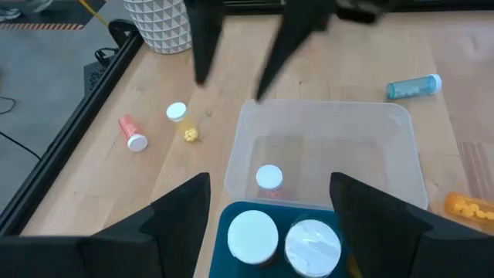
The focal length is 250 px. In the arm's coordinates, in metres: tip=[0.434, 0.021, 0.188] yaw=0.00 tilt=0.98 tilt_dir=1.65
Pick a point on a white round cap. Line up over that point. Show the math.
White round cap: at (252, 231)
Going straight down, the gripper lands at: (280, 253)
Error right in the image ≈ -0.023 m
Error up in the image ≈ 0.016 m
Image right, in the arm's axes = (cos(yaw), sin(yaw)) = (cos(0.00), sin(0.00)) = (1.000, 0.000)
Image up, in the arm's axes = (-sin(yaw), cos(yaw)) = (0.000, 1.000)
Move = error right × image right + error up × image up = -0.023 × (1.000, 0.000) + 0.016 × (0.000, 1.000) = (-0.023, 0.016) m
New position = tip + move = (0.434, 0.021) + (-0.023, 0.016) = (0.411, 0.037) m
Distance to move = √((-0.023)² + 0.016²) = 0.028 m
Already lined up (within 0.02 m)? 0.028 ≥ 0.02, so no
